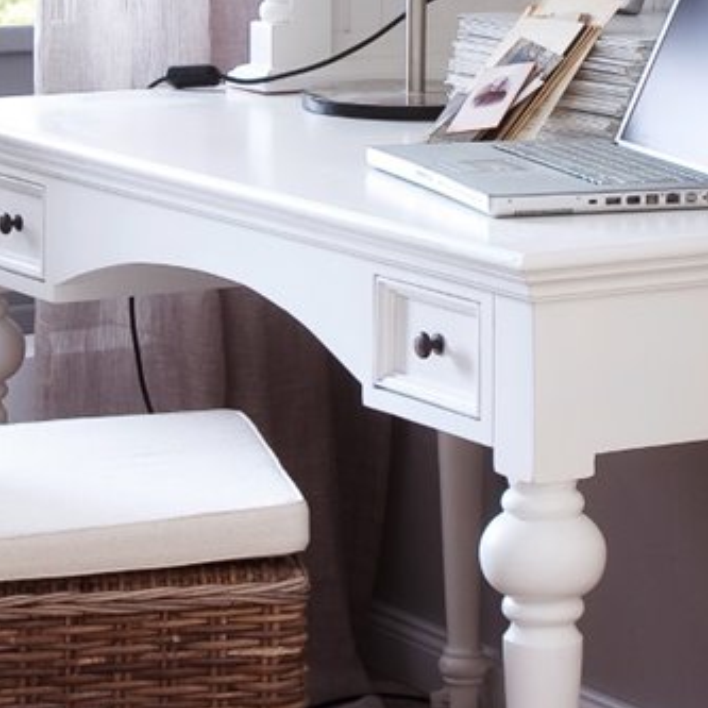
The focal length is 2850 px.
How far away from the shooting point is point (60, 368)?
3189mm

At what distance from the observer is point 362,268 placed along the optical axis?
7.31 feet

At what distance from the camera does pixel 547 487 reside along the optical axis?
6.78 ft

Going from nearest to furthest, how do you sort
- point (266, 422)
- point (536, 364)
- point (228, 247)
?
point (536, 364)
point (228, 247)
point (266, 422)

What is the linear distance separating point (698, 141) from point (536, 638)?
502 mm

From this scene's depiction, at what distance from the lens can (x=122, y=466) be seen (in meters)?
2.36

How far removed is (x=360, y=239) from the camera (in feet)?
7.26

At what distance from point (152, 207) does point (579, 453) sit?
605 mm

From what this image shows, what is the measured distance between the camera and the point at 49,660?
2.21 metres

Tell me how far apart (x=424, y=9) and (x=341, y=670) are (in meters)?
0.84

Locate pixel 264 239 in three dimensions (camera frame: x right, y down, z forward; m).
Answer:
(-0.07, -0.09, 2.35)

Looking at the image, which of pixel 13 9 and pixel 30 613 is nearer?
pixel 30 613

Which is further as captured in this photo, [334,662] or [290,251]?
[334,662]

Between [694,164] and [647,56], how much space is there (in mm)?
203

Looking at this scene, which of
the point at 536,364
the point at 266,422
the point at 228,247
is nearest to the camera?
the point at 536,364

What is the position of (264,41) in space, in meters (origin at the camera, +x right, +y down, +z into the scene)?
(-0.09, -0.33, 3.03)

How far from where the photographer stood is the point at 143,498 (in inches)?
89.1

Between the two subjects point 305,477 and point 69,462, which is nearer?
point 69,462

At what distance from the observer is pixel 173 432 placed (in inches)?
97.8

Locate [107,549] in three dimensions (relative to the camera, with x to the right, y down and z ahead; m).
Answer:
(-0.19, 0.15, 2.21)

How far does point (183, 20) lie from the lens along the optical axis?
3126 millimetres

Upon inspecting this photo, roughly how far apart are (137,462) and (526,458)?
44 centimetres

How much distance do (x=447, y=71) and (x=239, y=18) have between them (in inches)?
13.1
